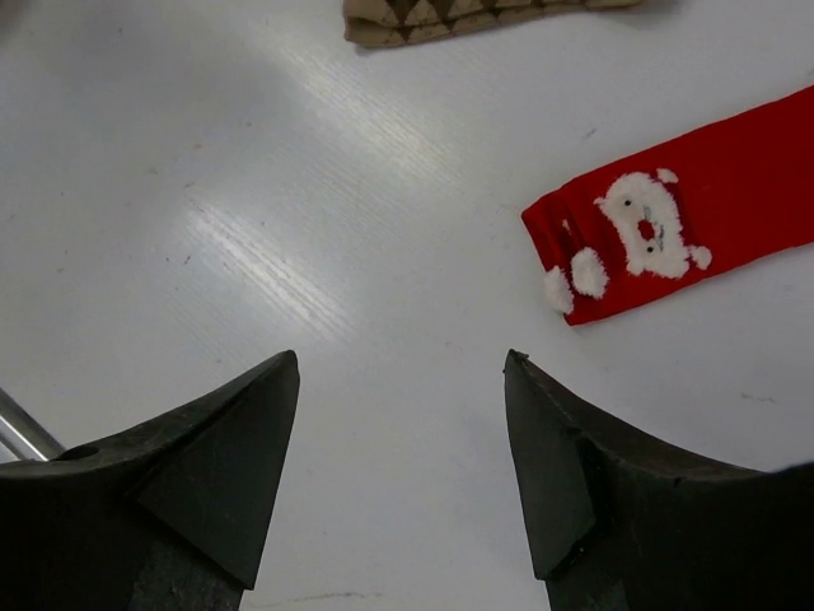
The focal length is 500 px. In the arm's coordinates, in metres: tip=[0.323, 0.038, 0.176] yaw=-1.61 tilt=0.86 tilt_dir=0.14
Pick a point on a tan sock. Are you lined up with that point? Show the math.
Tan sock: pixel (374, 22)
Where the gripper would land if lowered vertically: (465, 323)
Gap right in the image ~ -0.056 m
Gap up in the image ~ 0.188 m
Image right, in the arm's axes = (cos(yaw), sin(yaw)) = (cos(-1.61), sin(-1.61)) = (-0.039, -0.999)
Image up, in the arm's axes = (-sin(yaw), cos(yaw)) = (0.999, -0.039)
Move = gap right * image right + gap up * image up = -0.056 * (-0.039, -0.999) + 0.188 * (0.999, -0.039) = (0.190, 0.049) m
Goal = tip + move = (0.323, 0.038) + (0.190, 0.049) = (0.513, 0.087) m
Length of the move = sqrt(0.190**2 + 0.049**2) = 0.196 m
Lined up (within 0.02 m)? 0.196 >= 0.02, so no
